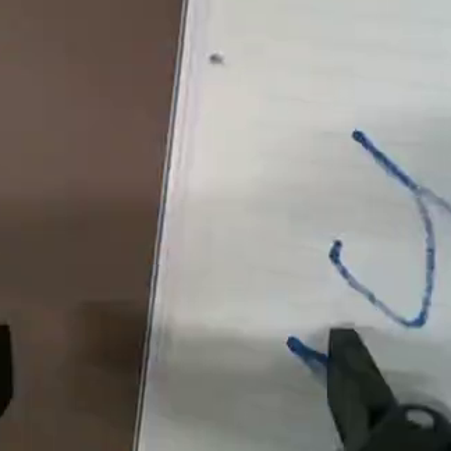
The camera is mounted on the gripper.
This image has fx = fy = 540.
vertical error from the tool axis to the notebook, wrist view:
Up: 2.2 inches
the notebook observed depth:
5.7 inches
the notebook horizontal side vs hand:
Right
